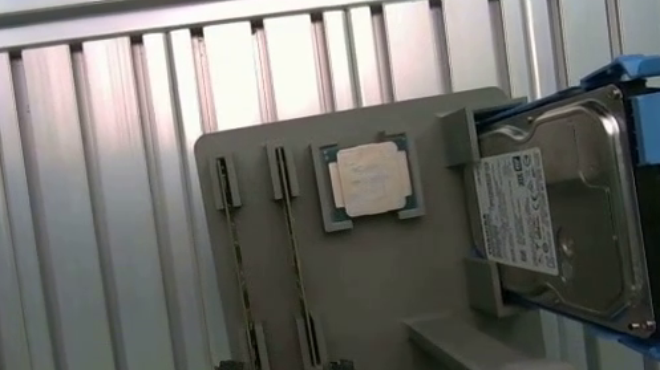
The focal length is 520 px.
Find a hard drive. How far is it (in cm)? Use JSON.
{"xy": [562, 214], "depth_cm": 23.6}
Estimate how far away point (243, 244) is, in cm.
33.7
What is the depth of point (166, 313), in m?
0.35
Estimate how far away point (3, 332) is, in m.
0.34
